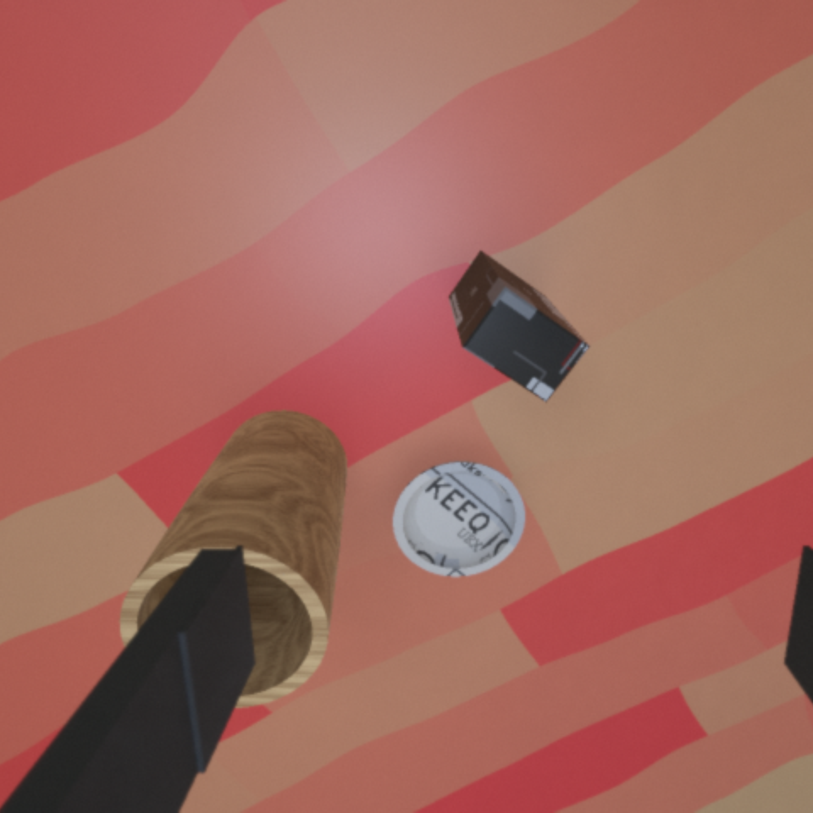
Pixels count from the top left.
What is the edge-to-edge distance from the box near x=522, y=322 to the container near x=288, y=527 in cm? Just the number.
7.4
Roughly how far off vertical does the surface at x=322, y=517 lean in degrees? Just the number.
1
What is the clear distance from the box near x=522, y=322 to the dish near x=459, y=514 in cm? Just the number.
5.4
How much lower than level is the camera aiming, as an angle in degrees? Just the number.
68
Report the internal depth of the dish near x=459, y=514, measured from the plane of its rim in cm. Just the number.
0.8
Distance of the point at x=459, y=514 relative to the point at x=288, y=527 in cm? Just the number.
11.4
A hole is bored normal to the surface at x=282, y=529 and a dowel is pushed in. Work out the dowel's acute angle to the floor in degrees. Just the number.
1
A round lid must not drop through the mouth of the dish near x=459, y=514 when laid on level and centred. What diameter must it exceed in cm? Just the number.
5.1
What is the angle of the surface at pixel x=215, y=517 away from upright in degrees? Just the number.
1
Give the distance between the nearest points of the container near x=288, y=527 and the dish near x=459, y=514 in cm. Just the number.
2.3
